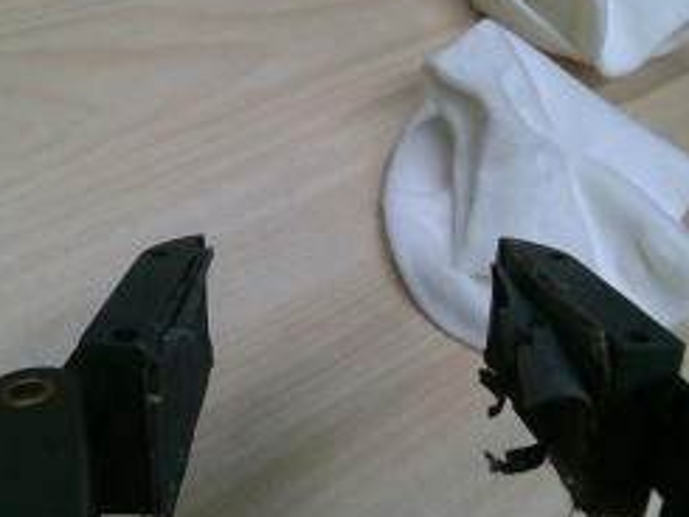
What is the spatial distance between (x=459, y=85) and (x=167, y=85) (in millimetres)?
79

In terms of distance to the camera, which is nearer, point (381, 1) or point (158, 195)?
point (158, 195)

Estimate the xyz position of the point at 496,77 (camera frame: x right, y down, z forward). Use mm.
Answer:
(40, -49, 167)

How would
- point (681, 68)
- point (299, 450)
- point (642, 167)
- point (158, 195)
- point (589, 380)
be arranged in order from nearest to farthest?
point (589, 380) → point (299, 450) → point (158, 195) → point (642, 167) → point (681, 68)

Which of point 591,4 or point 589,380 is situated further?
point 591,4

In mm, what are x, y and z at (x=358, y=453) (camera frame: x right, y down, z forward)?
(3, 42, 131)

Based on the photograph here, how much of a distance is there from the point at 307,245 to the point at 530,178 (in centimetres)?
6.1

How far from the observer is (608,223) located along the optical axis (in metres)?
0.169

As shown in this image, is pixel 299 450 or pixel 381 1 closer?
pixel 299 450

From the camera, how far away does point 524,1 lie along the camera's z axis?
215 millimetres

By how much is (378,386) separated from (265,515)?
3.8cm

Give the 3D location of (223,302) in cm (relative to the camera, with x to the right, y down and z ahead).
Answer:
(-2.8, 1.0, 13.9)

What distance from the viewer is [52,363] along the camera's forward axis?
0.396ft

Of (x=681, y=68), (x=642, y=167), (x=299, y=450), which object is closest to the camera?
(x=299, y=450)

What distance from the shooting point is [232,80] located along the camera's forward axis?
174 millimetres

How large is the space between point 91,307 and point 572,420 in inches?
3.86

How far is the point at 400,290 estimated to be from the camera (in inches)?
6.10

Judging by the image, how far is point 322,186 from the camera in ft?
0.538

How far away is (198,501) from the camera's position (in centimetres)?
11.7

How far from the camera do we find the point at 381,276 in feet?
0.510

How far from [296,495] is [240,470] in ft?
0.041

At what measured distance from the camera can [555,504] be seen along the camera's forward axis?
0.139 metres
